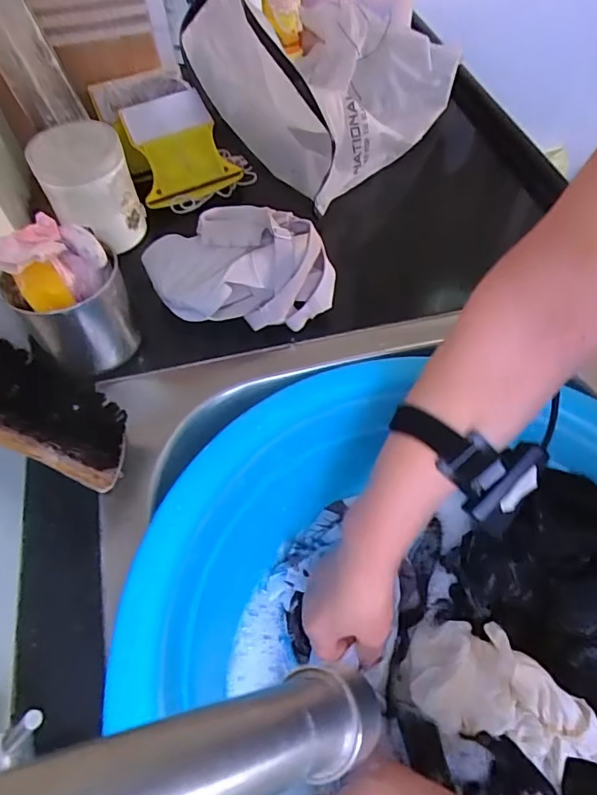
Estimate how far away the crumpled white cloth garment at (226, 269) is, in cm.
46.9
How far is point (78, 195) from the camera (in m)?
0.470
